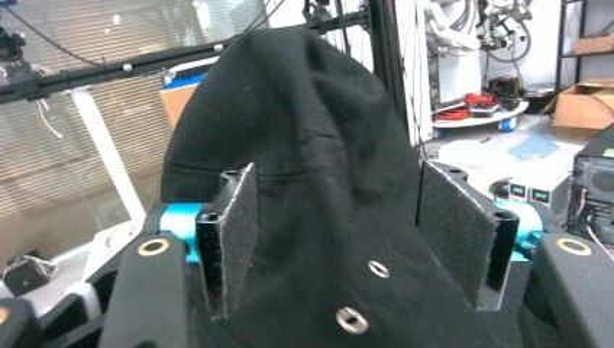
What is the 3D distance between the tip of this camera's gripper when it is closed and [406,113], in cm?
121.9

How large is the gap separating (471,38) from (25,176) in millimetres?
3207

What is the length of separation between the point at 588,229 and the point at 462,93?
1637 mm

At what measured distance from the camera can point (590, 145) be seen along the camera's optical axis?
120.1 centimetres

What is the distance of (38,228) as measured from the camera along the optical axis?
2.085 meters

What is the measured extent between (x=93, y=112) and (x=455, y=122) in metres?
2.405

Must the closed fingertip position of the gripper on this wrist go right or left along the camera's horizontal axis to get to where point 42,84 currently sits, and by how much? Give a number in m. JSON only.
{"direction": "left", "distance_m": 0.630}

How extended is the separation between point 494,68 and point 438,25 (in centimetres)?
105.2

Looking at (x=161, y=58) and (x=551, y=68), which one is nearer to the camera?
(x=161, y=58)

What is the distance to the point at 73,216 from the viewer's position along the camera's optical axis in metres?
2.155

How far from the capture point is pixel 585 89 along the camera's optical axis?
6.632 feet

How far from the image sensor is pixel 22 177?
198.3cm

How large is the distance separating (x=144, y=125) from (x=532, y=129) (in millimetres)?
2683

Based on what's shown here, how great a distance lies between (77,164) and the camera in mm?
2077

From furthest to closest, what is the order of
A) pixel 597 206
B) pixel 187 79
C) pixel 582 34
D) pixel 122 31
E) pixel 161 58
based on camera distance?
pixel 582 34 > pixel 122 31 > pixel 187 79 > pixel 597 206 > pixel 161 58

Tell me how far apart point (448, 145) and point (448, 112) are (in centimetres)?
35.0

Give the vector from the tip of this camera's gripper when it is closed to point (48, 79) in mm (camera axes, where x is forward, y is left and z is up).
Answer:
(625, 620, 233)

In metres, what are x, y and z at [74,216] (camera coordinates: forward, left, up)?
(2.161, 1.609, -0.296)

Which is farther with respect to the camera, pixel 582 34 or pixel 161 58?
pixel 582 34

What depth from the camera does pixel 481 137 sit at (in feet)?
7.578

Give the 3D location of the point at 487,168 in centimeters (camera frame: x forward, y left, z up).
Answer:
(187.0, -108.0, 3.1)

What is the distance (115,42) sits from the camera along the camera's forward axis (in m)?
1.953

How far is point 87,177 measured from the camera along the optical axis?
2126 mm

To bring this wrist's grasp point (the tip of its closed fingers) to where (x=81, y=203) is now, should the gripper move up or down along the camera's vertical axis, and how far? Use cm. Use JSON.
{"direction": "down", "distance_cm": 19.7}

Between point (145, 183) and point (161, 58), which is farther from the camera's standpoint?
point (145, 183)

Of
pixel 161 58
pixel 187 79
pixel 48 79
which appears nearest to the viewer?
pixel 48 79

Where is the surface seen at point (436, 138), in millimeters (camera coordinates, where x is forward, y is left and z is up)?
(2521, -1044, 286)
